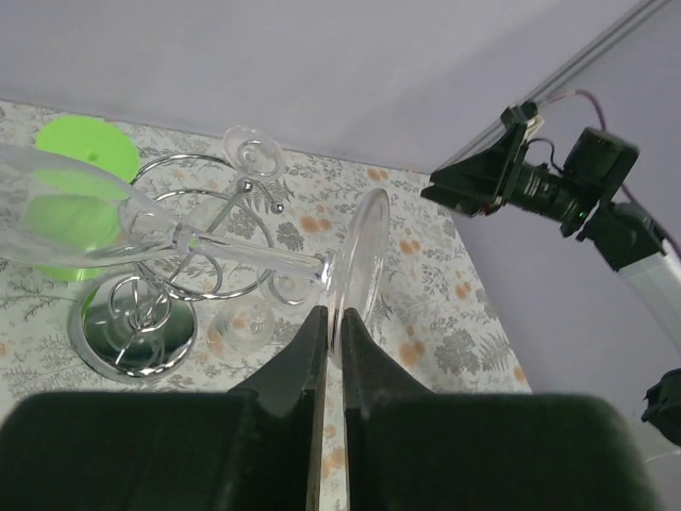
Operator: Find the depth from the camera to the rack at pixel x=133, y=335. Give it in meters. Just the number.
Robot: 0.507
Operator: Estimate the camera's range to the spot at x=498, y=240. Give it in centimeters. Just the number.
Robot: 109.9
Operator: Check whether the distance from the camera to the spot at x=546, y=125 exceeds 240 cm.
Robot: No.
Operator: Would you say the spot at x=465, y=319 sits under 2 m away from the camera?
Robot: Yes.
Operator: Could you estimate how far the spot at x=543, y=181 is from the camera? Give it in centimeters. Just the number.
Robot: 52.1
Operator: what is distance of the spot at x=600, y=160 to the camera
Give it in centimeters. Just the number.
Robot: 48.3
